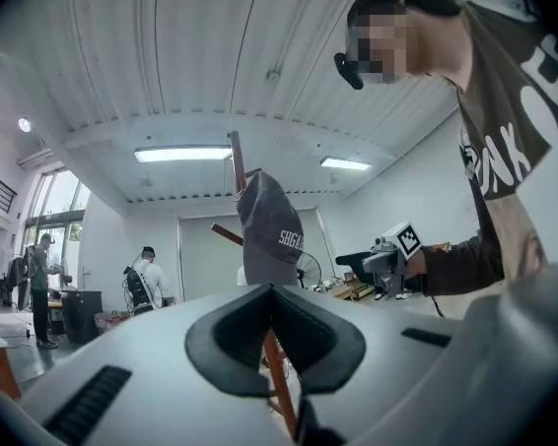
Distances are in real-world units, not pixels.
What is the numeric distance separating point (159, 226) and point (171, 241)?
0.411 metres

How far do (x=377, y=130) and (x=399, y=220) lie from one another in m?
2.115

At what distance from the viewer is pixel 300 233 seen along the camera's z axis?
0.928 feet

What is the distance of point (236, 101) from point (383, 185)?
146.23 inches

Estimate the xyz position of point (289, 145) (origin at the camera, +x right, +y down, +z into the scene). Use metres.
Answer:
(0.173, -1.207, 2.133)

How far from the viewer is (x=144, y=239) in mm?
2308

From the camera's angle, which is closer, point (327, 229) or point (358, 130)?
point (358, 130)

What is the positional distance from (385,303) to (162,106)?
4510 millimetres

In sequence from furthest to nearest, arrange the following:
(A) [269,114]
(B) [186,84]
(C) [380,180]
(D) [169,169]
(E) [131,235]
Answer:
1. (C) [380,180]
2. (E) [131,235]
3. (D) [169,169]
4. (A) [269,114]
5. (B) [186,84]

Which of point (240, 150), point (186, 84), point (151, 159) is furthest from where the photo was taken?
point (151, 159)

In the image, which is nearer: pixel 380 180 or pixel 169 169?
pixel 169 169

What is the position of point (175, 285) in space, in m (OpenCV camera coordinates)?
(-1.901, 1.199, 2.328)

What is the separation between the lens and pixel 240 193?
380 millimetres

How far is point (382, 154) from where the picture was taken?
8.251 feet

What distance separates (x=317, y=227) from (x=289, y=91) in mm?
3326

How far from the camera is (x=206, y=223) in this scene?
10.009 ft

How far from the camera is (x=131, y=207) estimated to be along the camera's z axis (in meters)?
2.303

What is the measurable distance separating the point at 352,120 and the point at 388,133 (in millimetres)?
1051

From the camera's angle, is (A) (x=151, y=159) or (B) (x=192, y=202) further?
(B) (x=192, y=202)

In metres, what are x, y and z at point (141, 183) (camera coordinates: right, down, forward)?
(-1.851, -0.512, 1.499)

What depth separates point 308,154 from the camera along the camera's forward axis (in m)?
2.440

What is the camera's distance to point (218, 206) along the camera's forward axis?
3143 mm

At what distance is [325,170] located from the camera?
10.243 feet
